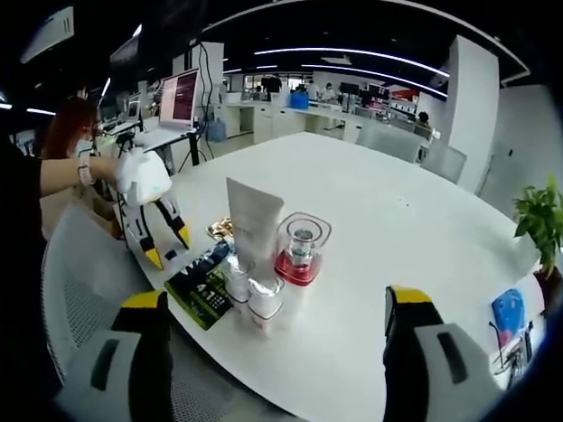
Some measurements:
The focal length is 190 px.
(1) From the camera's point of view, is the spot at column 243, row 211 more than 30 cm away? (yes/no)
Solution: no
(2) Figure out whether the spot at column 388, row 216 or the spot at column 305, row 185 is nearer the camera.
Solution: the spot at column 388, row 216
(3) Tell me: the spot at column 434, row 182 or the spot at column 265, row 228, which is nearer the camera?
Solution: the spot at column 265, row 228
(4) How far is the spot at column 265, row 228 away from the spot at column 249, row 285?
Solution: approx. 5.3 cm
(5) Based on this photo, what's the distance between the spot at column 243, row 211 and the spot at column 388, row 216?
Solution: approx. 42.7 cm
